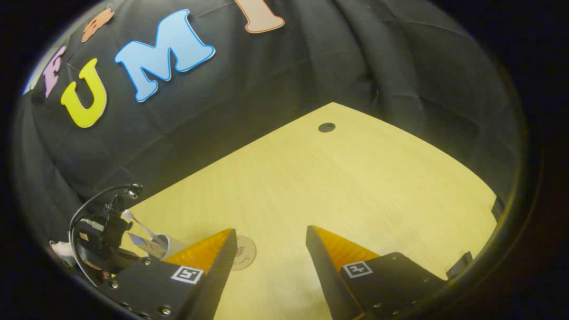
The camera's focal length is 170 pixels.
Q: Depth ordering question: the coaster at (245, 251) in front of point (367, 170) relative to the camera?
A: Yes
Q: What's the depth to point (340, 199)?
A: 0.299m
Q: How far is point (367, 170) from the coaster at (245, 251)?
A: 0.292m
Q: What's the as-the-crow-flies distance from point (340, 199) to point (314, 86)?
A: 0.509m
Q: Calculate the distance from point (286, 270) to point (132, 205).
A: 0.853m
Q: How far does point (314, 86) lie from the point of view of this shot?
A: 0.612m
